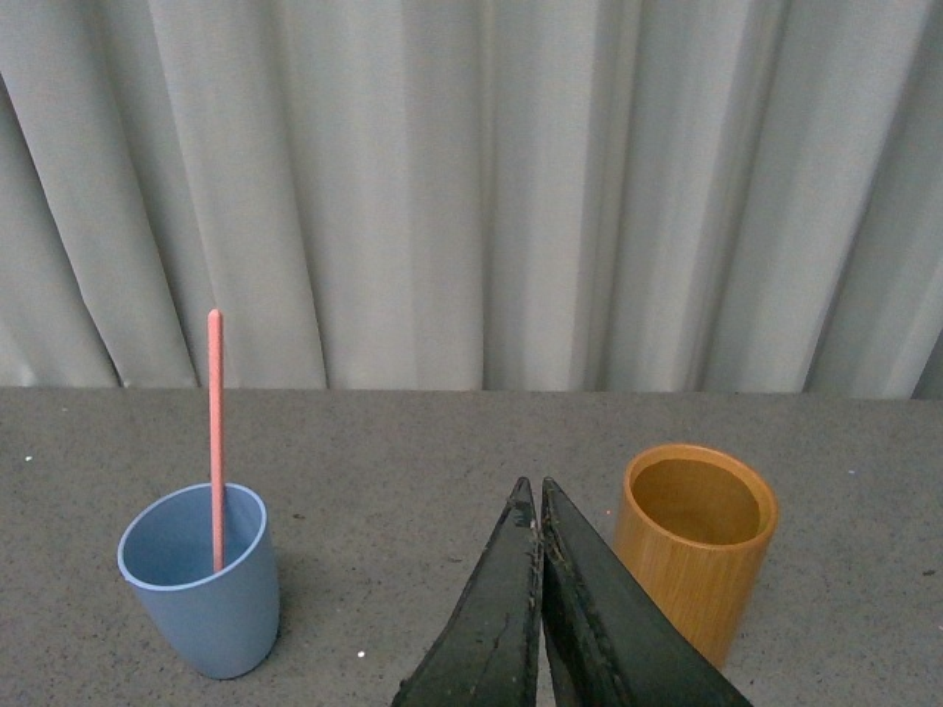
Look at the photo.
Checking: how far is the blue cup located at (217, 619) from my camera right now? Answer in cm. 31.5 cm
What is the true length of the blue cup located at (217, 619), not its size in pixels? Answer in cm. 11.5 cm
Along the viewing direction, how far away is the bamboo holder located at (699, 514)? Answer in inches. 14.3 in
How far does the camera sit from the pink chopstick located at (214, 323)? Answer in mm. 328 mm
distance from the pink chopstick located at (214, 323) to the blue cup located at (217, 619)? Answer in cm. 16.2 cm
